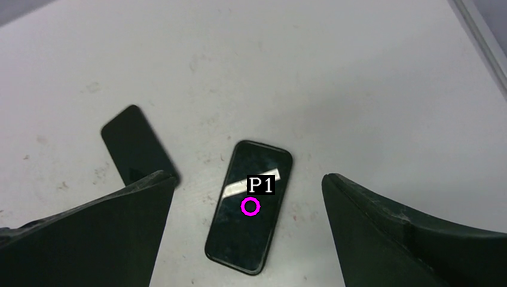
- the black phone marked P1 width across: 74 mm
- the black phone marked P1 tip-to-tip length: 150 mm
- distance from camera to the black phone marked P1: 310 mm
